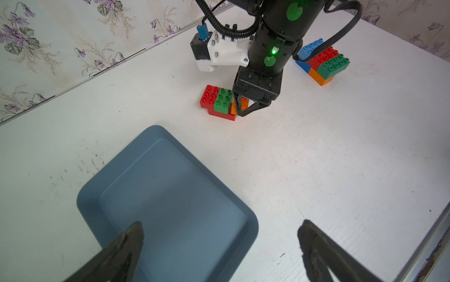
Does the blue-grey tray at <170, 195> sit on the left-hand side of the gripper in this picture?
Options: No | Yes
Yes
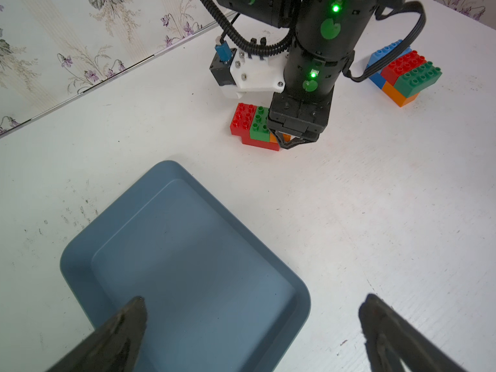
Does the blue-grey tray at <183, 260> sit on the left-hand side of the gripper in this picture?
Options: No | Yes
Yes
